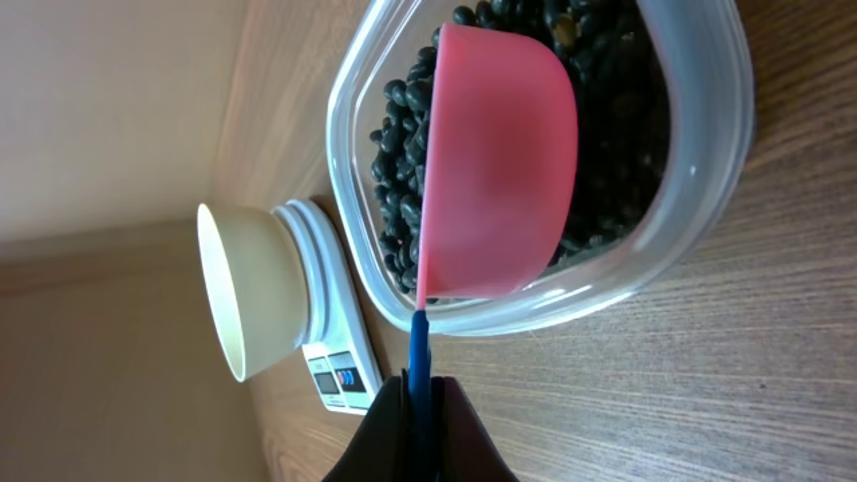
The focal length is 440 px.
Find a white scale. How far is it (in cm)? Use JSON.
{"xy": [340, 356], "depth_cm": 39.5}
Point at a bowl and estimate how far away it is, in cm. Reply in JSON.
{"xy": [694, 27], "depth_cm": 7.3}
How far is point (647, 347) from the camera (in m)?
0.171
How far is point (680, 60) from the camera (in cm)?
7.5
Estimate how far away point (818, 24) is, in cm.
11.4
